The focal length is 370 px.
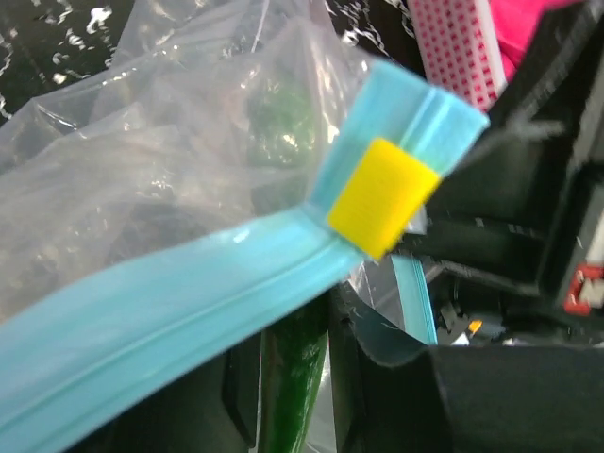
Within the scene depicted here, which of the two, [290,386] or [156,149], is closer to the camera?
[290,386]

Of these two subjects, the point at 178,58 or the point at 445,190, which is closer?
the point at 445,190

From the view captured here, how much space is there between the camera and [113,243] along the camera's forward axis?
251mm

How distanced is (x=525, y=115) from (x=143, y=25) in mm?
273

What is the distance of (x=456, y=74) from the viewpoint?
348 millimetres

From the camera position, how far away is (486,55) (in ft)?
1.004

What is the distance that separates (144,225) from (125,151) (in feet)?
0.183

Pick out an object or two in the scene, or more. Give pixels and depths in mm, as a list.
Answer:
- yellow slider (382,198): 94 mm

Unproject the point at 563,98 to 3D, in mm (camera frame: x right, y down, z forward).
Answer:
(85, -43, 118)

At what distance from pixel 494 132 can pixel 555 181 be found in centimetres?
2.7

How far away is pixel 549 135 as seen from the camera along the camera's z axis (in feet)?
0.404

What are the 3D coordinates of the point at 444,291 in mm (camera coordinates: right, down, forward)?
(153, 66, 395)

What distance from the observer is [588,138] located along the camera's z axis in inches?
4.50

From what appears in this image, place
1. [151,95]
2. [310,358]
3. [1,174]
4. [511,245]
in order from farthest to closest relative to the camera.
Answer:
1. [151,95]
2. [1,174]
3. [511,245]
4. [310,358]

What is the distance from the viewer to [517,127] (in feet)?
0.407

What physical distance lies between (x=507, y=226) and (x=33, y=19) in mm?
312

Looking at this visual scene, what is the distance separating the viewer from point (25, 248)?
0.237m

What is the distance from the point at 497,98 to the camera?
146mm
